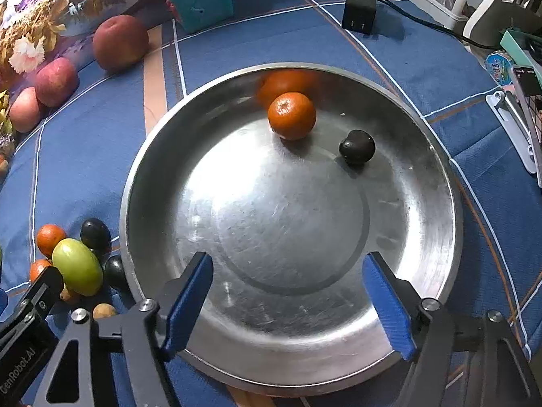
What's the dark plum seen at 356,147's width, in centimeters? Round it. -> It measures about 3 centimeters.
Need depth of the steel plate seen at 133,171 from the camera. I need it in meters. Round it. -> Estimated at 0.16 meters.
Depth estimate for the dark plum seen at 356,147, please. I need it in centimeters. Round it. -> That's 17 centimeters.
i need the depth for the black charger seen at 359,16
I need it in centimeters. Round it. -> It's roughly 23 centimeters from the lens.
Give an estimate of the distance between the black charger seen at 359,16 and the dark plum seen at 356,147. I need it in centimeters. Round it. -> approx 19 centimeters
